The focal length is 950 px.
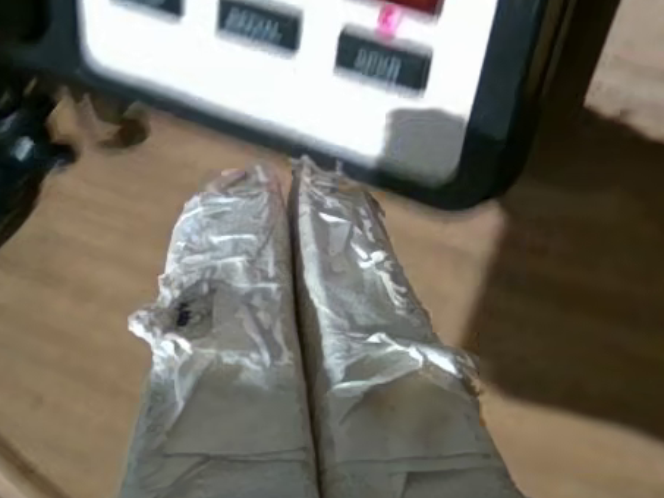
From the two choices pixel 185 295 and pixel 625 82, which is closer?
pixel 185 295

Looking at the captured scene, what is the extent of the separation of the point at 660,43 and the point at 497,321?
0.06m

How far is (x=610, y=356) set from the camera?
181 mm

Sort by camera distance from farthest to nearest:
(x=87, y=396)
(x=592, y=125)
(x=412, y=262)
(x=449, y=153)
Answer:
(x=87, y=396) → (x=412, y=262) → (x=592, y=125) → (x=449, y=153)

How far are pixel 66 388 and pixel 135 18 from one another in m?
0.13

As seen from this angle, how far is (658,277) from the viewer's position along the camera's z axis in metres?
0.17

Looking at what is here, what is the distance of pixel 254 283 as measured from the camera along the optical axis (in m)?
0.10

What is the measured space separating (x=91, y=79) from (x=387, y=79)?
6.0 centimetres

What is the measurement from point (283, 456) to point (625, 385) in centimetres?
11.5

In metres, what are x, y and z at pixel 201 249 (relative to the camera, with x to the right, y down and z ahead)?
(-0.015, 0.000, 0.106)

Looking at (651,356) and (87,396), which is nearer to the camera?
(651,356)

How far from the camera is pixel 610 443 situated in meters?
0.19

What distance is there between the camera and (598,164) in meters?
0.17

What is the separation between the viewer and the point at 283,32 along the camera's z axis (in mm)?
145

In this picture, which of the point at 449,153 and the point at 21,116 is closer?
the point at 449,153

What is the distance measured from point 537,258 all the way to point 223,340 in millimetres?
99

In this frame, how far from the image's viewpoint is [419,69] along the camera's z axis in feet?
0.46

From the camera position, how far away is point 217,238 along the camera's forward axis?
107mm

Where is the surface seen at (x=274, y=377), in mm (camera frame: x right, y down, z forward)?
(-6, 12, 91)

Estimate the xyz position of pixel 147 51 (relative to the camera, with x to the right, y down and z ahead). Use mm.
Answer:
(-33, -34, 160)

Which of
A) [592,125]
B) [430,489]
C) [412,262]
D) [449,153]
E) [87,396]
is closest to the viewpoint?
[430,489]

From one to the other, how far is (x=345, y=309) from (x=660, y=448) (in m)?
0.11

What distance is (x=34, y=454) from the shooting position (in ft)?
0.87
